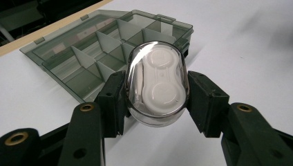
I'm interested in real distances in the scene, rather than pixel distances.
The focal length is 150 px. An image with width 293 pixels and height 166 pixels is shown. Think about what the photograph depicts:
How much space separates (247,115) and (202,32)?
270 millimetres

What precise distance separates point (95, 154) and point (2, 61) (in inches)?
14.35

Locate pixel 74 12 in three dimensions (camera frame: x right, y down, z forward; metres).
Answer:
(-0.488, -0.479, 1.005)

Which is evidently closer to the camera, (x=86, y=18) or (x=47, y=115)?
(x=47, y=115)

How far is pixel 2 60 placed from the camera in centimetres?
29.3

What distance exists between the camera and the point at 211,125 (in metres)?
0.08

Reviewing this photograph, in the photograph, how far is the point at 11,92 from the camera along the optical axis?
23.2 cm

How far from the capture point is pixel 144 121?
8.4 cm

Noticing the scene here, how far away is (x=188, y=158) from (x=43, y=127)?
0.577 feet

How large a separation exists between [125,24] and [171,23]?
0.263 ft

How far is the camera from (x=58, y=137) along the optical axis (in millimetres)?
67

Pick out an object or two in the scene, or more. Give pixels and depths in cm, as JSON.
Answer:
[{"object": "white table sheet", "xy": [249, 44], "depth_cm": 26.0}]

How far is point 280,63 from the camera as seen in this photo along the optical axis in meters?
0.22

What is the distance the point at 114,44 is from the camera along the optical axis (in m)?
0.24

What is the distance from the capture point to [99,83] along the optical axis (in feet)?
0.73

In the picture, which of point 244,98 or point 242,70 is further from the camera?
point 242,70

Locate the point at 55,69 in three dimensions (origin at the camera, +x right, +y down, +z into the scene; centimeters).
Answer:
(-13.8, -2.1, 22.5)

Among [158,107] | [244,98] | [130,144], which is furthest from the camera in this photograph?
[244,98]
